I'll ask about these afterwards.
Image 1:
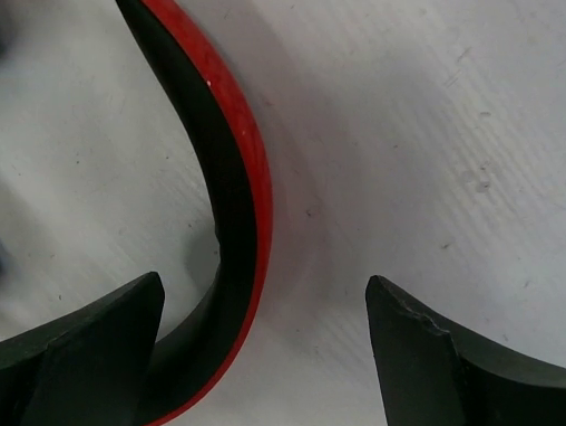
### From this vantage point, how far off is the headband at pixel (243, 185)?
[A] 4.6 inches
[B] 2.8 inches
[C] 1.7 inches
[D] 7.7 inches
A

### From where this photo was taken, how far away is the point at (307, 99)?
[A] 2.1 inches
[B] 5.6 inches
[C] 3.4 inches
B

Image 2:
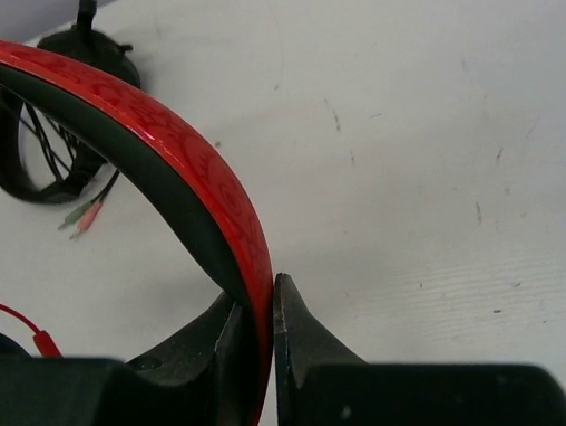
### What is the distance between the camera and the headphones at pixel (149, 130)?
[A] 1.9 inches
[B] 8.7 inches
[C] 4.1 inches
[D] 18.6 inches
C

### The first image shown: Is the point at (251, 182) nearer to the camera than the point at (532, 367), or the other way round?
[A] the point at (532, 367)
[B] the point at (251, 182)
A

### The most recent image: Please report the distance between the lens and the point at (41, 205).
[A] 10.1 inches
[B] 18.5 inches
B

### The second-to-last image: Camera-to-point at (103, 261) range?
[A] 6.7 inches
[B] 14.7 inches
A

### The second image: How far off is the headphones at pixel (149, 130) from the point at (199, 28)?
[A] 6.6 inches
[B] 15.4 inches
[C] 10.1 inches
B

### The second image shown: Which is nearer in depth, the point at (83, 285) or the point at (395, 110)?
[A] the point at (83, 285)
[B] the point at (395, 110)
B

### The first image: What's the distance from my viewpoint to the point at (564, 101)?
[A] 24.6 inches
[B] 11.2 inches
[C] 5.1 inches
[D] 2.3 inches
C

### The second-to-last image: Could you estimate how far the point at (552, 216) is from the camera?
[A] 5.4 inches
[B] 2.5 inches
A

